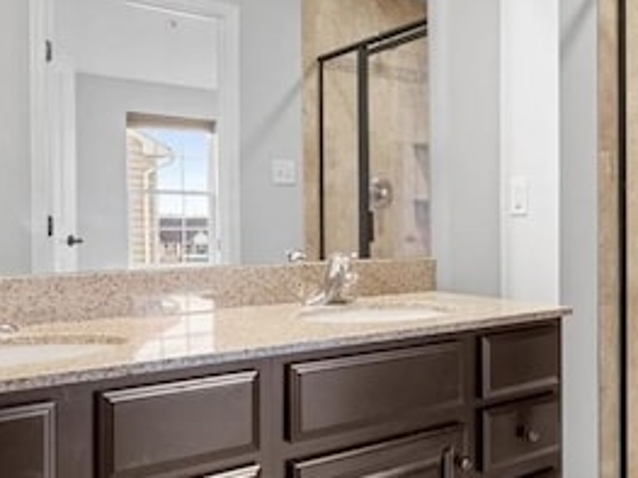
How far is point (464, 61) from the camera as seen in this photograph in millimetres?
2385

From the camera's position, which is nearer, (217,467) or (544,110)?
(217,467)

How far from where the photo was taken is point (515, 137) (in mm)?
2374

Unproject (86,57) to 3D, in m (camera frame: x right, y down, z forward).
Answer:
(-0.51, -0.42, 1.89)

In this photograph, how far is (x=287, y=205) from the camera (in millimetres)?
2159

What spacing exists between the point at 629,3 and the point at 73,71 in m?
1.72

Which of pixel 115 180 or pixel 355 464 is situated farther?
pixel 115 180

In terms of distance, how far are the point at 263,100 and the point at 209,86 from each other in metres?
0.14

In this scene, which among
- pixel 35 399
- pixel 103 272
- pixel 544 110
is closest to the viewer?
pixel 35 399

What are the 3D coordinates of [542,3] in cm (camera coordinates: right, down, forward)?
(71, -75, 229)

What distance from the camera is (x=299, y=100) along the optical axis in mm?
2165

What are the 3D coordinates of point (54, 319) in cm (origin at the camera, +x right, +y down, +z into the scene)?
(-56, 18, 184)

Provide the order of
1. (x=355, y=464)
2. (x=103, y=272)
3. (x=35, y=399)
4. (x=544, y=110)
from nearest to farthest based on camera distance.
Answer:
1. (x=35, y=399)
2. (x=355, y=464)
3. (x=103, y=272)
4. (x=544, y=110)

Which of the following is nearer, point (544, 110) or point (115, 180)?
point (115, 180)

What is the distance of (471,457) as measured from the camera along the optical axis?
5.65 ft

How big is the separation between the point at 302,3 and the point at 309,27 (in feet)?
0.22

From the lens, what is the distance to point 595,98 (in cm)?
233

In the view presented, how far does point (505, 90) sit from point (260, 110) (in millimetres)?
826

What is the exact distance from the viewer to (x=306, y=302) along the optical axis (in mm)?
2150

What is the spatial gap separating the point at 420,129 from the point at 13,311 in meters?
1.21

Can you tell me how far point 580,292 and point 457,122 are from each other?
679 mm

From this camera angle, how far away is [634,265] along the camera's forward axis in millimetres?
2430

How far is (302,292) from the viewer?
2.17 meters
